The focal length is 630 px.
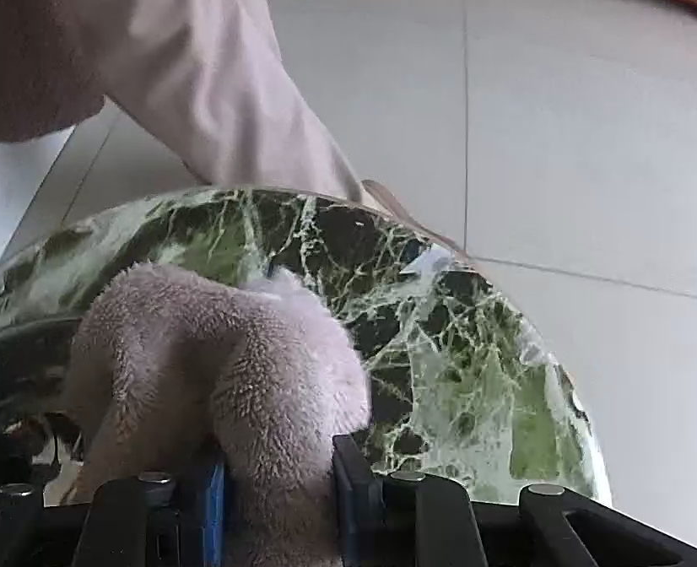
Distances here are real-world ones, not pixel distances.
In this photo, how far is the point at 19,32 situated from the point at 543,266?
698 millimetres

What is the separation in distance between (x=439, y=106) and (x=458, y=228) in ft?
0.865

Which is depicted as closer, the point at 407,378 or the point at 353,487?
the point at 353,487

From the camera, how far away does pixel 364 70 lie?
1.074 meters

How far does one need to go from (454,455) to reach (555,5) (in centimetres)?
130.4

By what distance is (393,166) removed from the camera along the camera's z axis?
93.9cm

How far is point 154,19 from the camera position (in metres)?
0.460

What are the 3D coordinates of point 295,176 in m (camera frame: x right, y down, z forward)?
(-0.055, -0.113, 0.663)

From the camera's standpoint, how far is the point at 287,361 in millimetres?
128

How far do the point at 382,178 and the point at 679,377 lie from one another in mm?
509

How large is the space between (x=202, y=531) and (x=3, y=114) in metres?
0.501

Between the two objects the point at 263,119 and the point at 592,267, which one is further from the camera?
the point at 592,267

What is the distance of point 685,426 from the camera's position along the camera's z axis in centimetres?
71.6

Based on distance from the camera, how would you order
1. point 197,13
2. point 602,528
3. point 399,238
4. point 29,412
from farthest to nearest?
point 197,13, point 399,238, point 29,412, point 602,528

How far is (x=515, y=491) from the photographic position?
203 mm

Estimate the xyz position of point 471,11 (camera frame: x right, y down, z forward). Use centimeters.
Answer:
(26.4, -56.1, 120.8)

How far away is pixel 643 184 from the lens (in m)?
0.950

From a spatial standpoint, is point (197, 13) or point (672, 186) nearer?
point (197, 13)

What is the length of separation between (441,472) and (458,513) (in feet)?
0.426

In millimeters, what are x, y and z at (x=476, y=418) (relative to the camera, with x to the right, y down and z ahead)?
(46, 47, 218)

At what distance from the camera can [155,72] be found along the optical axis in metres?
0.501

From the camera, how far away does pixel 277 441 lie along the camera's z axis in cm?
11.9

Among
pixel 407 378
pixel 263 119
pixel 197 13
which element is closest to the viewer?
pixel 407 378
